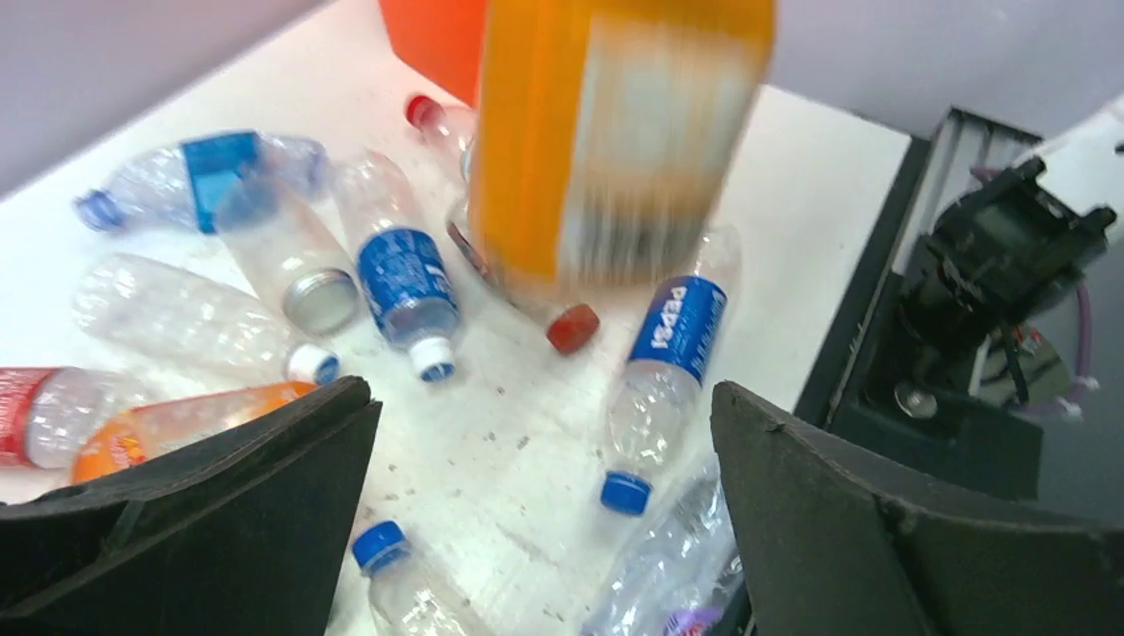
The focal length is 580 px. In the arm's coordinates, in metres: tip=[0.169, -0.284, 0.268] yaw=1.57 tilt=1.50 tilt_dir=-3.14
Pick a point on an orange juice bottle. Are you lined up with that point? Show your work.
Orange juice bottle: at (154, 429)
Spot straight below the gripper: (539, 390)
Gap right in the picture: about -0.233 m
Gap up in the picture: about 0.069 m (measured in the arm's xy plane; from this camera angle, the point appears below the landing spot)
Picture right, in the arm's axes = (cos(yaw), sin(yaw)) = (cos(1.57), sin(1.57)) = (0.001, 1.000)
Picture up, in the arm's axes = (-sin(yaw), cos(yaw)) = (-1.000, 0.001)
Move = gap right * picture right + gap up * picture up = -0.233 * (0.001, 1.000) + 0.069 * (-1.000, 0.001) = (-0.069, -0.233) m
Target = tip + move = (0.169, -0.284) + (-0.069, -0.233) = (0.100, -0.517) m
Length of the move = sqrt((-0.069)^2 + (-0.233)^2) = 0.243 m
Lined up (within 0.02 m)? 0.243 >= 0.02, so no
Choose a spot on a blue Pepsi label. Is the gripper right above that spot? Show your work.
Blue Pepsi label: at (676, 334)
Spot straight below the gripper: (539, 390)
Gap right in the picture: about 0.090 m
Gap up in the picture: about 0.152 m
Picture right, in the arm's axes = (cos(yaw), sin(yaw)) = (cos(1.57), sin(1.57)) = (0.001, 1.000)
Picture up, in the arm's axes = (-sin(yaw), cos(yaw)) = (-1.000, 0.001)
Move = gap right * picture right + gap up * picture up = 0.090 * (0.001, 1.000) + 0.152 * (-1.000, 0.001) = (-0.152, 0.090) m
Target = tip + move = (0.169, -0.284) + (-0.152, 0.090) = (0.017, -0.194) m
Length of the move = sqrt((-0.152)^2 + 0.090^2) = 0.177 m
Lined up (within 0.02 m)? 0.177 >= 0.02, so no
